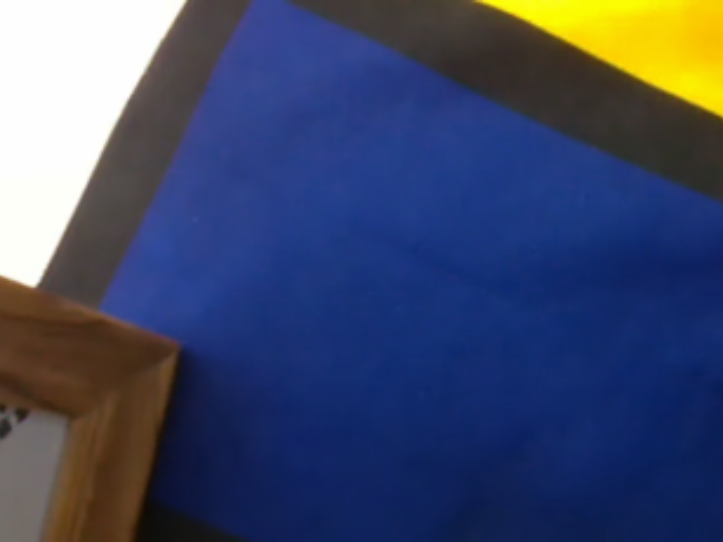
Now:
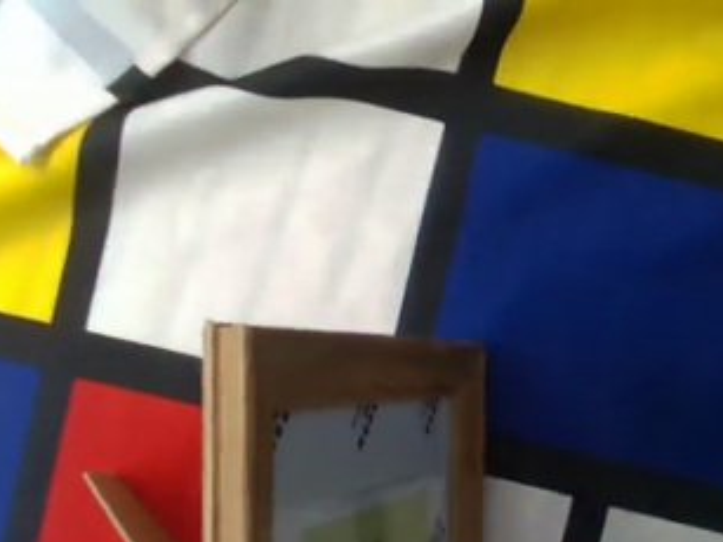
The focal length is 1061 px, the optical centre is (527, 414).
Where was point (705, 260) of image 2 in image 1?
[596, 280]
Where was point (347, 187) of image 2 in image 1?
[10, 34]
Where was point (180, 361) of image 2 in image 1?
out of view
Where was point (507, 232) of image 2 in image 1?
[267, 164]
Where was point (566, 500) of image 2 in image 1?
out of view
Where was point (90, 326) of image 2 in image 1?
out of view
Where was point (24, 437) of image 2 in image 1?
out of view
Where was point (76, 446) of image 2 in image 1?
out of view
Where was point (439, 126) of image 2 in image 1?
out of view
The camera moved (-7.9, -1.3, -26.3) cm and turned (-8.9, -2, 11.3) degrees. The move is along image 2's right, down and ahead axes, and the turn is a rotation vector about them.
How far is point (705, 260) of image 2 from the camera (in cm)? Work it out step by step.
Same point in image 1: (596, 280)
Lens distortion: small
With the camera's turn undone = (596, 280) rotated by (8.9, 2, -11.3) degrees = (591, 93)
Disparity in y = 93 - 260 = -167 px
Pixels from centre = 93 - 414 = -321 px
Depth = (focal length * move down - pixels from centre * move ahead) / disparity = (1061 * (-1.3) - (-321) * (-26.3)) / (-167) = (-1379.3 - 8442.3) / (-167) = -9821.6 / (-167) = 58.8 cm
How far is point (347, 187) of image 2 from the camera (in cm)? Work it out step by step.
Same point in image 1: (10, 34)
Lens distortion: small
With the camera's turn undone = (10, 34) rotated by (8.9, 2, -11.3) degrees = (-59, -40)
Disparity in x = -59 - 347 = -406 px
Pixels from centre = -59 - 527 = -586 px
Depth = (focal length * move right - pixels from centre * move ahead) / disparity = (1061 * (-7.9) - (-586) * (-26.3)) / (-406) = (-8381.9 - 15411.8) / (-406) = -23793.7 / (-406) = 58.6 cm
